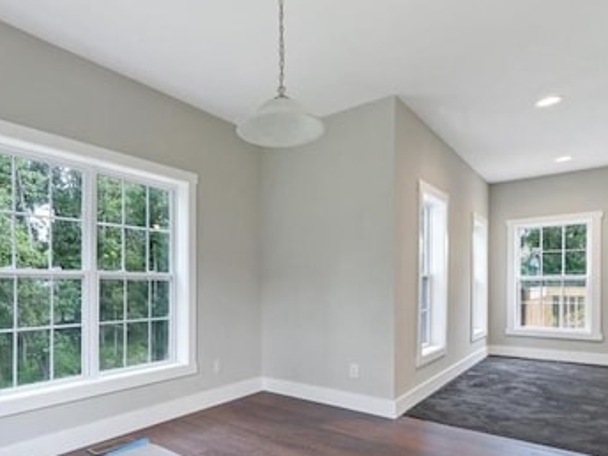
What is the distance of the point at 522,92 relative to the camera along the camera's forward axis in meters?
4.28

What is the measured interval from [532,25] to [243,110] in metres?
2.11

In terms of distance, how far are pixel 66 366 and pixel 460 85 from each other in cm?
372

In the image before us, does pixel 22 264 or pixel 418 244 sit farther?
pixel 418 244

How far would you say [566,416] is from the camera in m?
4.14

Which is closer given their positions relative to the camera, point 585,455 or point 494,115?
point 585,455

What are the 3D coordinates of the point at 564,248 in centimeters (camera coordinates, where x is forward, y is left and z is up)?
(736, -358, -38)

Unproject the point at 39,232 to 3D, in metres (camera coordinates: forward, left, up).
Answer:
(2.56, 1.75, -0.02)

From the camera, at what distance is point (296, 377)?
4.26 meters

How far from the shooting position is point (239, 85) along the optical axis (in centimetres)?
361

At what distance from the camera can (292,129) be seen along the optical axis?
2.18 metres

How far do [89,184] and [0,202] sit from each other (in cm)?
64

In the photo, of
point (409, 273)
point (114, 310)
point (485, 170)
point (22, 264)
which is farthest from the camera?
point (485, 170)

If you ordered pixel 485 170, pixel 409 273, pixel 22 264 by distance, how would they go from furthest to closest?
pixel 485 170 > pixel 409 273 > pixel 22 264

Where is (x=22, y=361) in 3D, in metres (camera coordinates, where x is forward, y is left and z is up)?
(2.35, 1.78, -0.84)

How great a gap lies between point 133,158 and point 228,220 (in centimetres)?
123

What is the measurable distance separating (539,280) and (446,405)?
3.94m

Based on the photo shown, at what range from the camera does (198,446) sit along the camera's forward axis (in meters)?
2.76

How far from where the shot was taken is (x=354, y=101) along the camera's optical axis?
4.14 meters

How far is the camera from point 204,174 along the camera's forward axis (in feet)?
12.9

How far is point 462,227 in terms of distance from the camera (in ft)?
20.0

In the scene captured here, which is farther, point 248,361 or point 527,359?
point 527,359

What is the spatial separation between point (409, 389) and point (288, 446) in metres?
1.52
